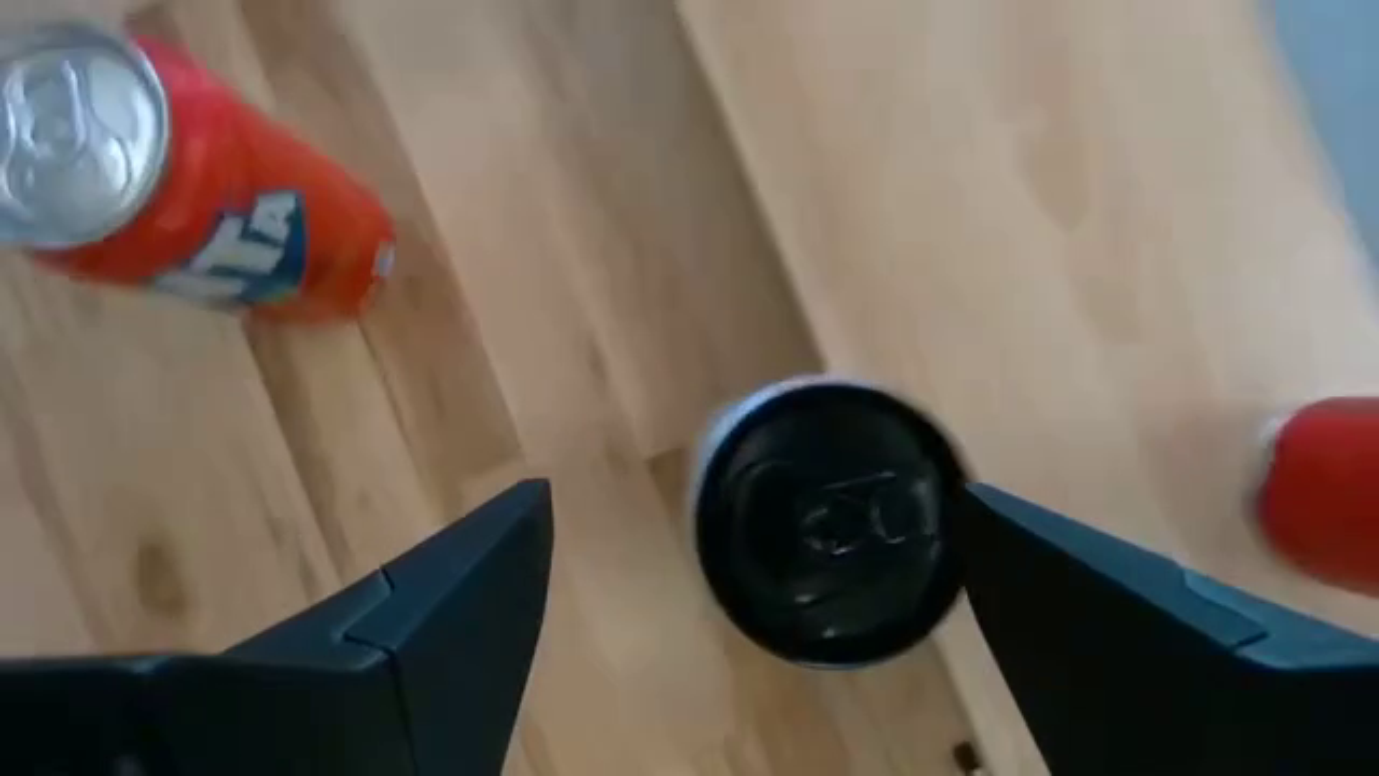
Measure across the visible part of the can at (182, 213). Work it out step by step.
True span ≈ 5.6 cm
Opposite edges: (166, 289), (212, 76)
Apparent span = √((212 − 166)² + (289 − 76)²) = 218 px
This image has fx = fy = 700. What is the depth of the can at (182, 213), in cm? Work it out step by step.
Distance from the camera = focal length × true span ÷ apparent span = 700 × 5.6 ÷ 218 = 18.0 cm
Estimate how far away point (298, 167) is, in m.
0.206
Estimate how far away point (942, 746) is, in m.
0.288
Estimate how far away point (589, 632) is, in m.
0.283
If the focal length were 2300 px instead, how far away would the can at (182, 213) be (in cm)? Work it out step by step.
Distance from the camera = focal length × true span ÷ apparent span = 2300 × 5.6 ÷ 218 = 59.1 cm
